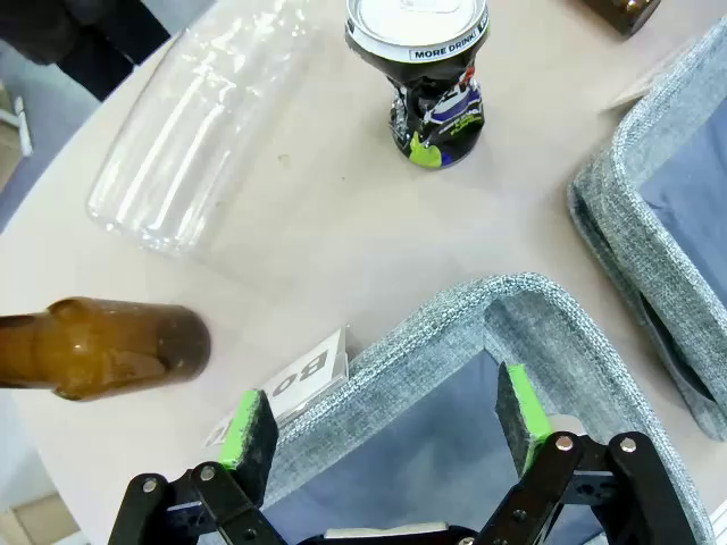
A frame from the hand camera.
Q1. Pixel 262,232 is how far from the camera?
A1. 268mm

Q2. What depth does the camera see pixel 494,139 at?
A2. 251mm

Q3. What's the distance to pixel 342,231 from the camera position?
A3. 260mm

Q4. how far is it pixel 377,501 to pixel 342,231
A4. 173mm

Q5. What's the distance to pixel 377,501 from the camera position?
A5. 232mm

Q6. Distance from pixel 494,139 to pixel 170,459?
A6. 323mm

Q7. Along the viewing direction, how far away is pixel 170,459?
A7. 263mm

